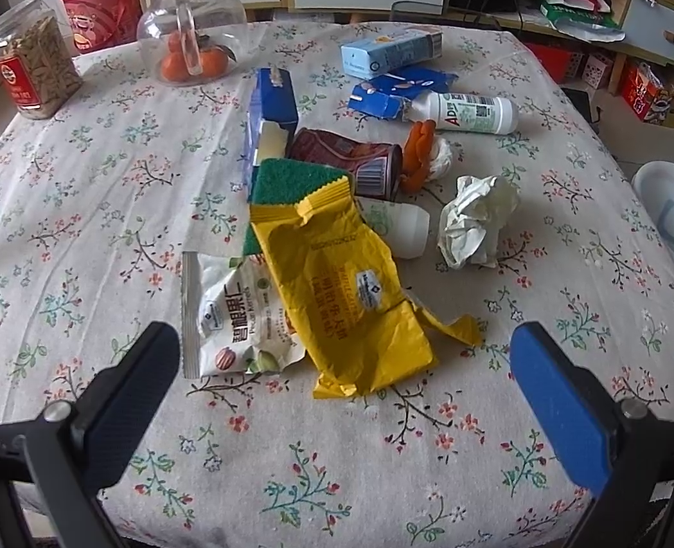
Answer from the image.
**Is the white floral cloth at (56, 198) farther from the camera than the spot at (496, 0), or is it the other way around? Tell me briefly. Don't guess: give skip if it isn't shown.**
The spot at (496, 0), I'd say.

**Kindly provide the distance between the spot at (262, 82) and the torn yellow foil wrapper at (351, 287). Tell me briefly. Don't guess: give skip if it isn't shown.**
15.0 centimetres

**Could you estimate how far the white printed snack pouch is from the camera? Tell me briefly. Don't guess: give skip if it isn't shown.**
Roughly 23.3 centimetres.

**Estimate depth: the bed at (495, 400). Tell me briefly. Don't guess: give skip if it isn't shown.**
skip

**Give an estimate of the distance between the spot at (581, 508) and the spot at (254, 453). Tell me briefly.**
roughly 20.2 centimetres

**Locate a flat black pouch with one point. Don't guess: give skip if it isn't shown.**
skip

